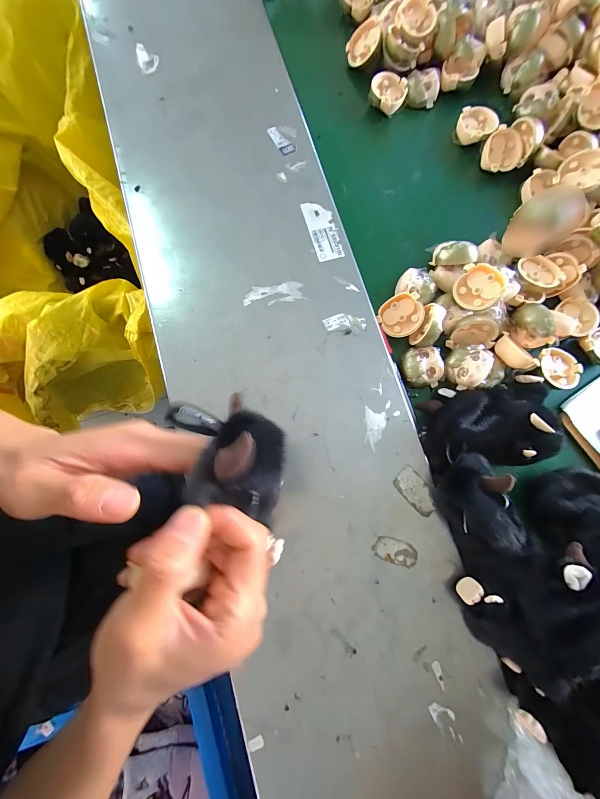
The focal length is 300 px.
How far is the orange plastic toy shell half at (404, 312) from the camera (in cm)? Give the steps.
Opposite edges: (377, 316), (424, 316)
Physical size ≈ 5.6 cm
Apparent size = 424 - 377 = 47 px
Depth = focal length · physical size / apparent size = 300 · 5.6 / 47 = 35.7 cm
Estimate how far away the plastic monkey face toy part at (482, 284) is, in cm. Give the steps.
Opposite edges: (452, 286), (506, 286)
Physical size ≈ 6.1 cm
Apparent size = 506 - 452 = 54 px
Depth = focal length · physical size / apparent size = 300 · 6.1 / 54 = 33.9 cm
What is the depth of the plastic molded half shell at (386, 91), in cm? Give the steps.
Opposite edges: (388, 71), (388, 117)
Physical size ≈ 6.4 cm
Apparent size = 117 - 71 = 46 px
Depth = focal length · physical size / apparent size = 300 · 6.4 / 46 = 41.7 cm
